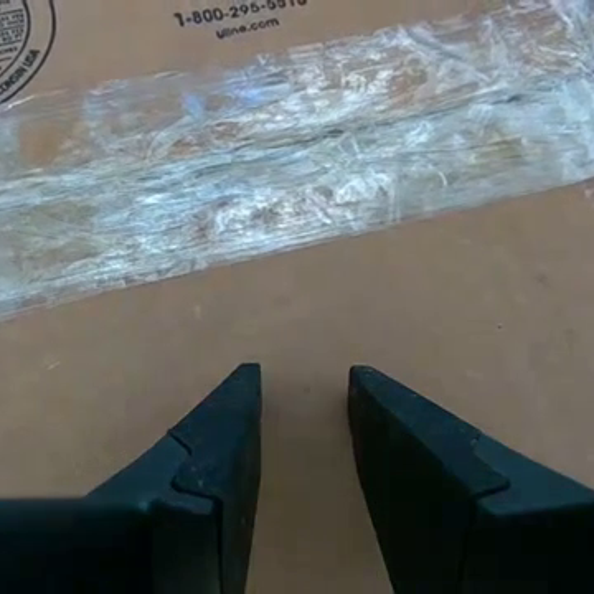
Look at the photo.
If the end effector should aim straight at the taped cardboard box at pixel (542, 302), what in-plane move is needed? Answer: 5.2 centimeters to the right; 1.5 centimeters up
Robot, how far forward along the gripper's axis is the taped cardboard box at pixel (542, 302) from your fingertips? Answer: about 1.5 centimeters
